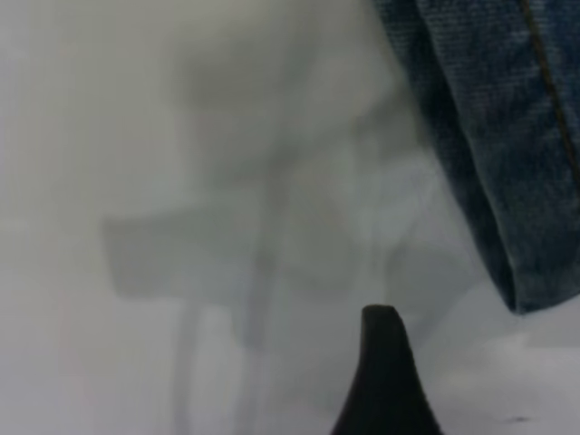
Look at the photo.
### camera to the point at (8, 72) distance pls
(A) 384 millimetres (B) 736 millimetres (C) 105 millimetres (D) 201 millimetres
C

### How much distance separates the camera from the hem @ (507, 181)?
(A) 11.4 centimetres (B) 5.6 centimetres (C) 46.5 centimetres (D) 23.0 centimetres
A

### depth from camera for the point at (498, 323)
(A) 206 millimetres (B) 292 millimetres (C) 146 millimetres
C

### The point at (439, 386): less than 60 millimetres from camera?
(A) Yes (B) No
B

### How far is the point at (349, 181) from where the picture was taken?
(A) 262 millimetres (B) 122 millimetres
B

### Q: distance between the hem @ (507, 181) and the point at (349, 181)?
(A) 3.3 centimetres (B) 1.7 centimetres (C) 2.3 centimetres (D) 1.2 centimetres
A

